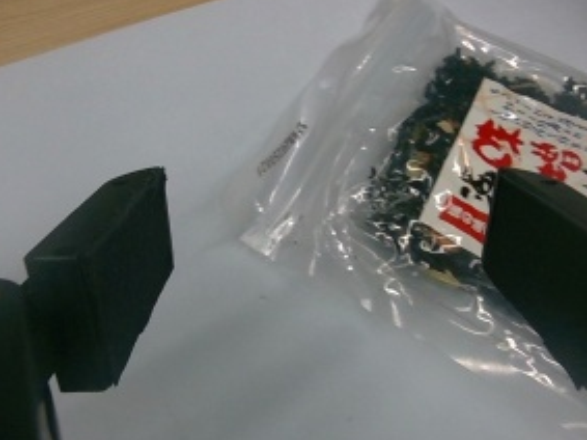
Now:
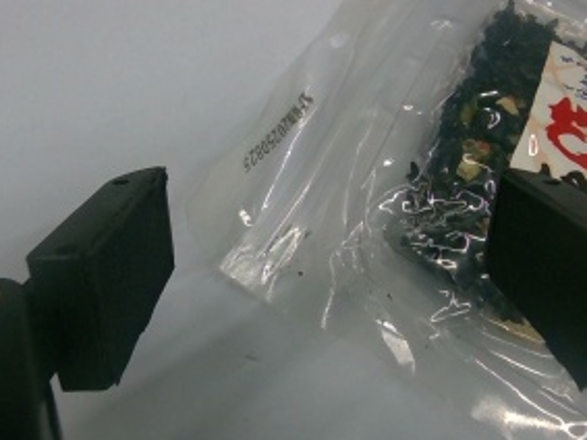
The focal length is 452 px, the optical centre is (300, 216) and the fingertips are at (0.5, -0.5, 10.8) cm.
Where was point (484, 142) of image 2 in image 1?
[425, 152]
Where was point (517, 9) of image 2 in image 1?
[462, 54]
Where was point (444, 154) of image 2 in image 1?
[396, 161]
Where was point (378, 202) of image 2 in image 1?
[348, 194]
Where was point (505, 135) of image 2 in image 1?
[443, 147]
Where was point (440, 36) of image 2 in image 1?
[399, 77]
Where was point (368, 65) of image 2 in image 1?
[345, 101]
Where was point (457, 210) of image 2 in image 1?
[402, 199]
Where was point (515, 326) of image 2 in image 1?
[438, 274]
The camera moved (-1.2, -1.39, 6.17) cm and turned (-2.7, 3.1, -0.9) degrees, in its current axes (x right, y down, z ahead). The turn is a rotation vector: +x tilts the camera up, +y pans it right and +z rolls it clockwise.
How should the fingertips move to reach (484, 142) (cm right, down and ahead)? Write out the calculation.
Match in image 1: (425, 152)
Lens distortion: small
With the camera's turn undone = (425, 152) rotated by (2.7, -3.1, 0.9) degrees = (401, 133)
Parallax in x = 401 - 484 = -83 px
Pixels from centre = 401 - 300 = 101 px
Depth = (focal length * move right - pixels from centre * move ahead) / parallax = (452 * (-1.2) - 101 * 6.17) / (-83) = (-542.4 - 623.17) / (-83) = -1165.57 / (-83) = 14.0 cm
Right of the camera = (x - centre x) * depth / focal length = (484 - 300) * 14.0 / 452 = 5.7 cm
Down from the camera = (y - centre y) * depth / focal length = (142 - 216) * 14.0 / 452 = -2.3 cm
From the fingertips = (right, down, depth) - fingertips = (5.7, -2.3, 14.0) - (0.5, -0.5, 10.8) = (5.2, -1.8, 3.2) cm
Would closing now pinch that exact spot? no
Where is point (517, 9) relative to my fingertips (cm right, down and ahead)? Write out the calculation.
Match in image 1: (462, 54)
Lens distortion: small
With the camera's turn undone = (462, 54) rotated by (2.7, -3.1, 0.9) degrees = (440, 35)
Parallax in x = 440 - 517 = -77 px
Pixels from centre = 440 - 300 = 140 px
Depth = (focal length * move right - pixels from centre * move ahead) / parallax = (452 * (-1.2) - 140 * 6.17) / (-77) = (-542.4 - 863.8) / (-77) = -1406.2 / (-77) = 18.3 cm
Right of the camera ~ 8.9 cm
Down from the camera ~ -8.5 cm
From the fingertips = (right, down, depth) - fingertips = (8.9, -8.5, 18.3) - (0.5, -0.5, 10.8) = (8.4, -8.0, 7.5) cm
Would closing now pinch that exact spot? no
